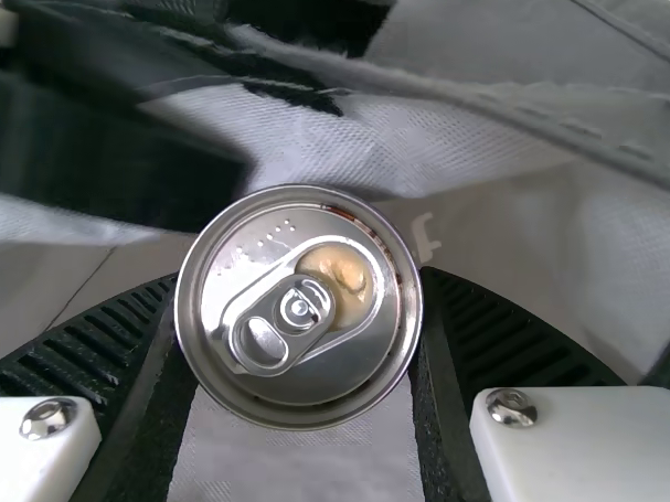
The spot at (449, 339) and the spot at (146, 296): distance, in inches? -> 2.7
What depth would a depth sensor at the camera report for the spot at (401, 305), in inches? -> 3.7
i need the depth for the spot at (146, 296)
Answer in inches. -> 3.9
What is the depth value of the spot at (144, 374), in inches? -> 3.1
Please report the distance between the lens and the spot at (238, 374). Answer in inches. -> 3.7
